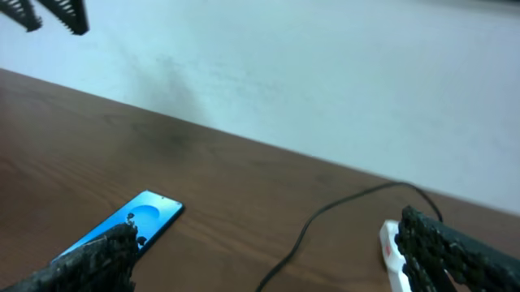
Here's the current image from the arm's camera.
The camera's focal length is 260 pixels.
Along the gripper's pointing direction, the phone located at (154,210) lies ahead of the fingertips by 0.226m.
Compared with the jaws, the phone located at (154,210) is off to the left.
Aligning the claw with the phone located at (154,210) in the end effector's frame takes 0.147m to the left and 0.167m down.
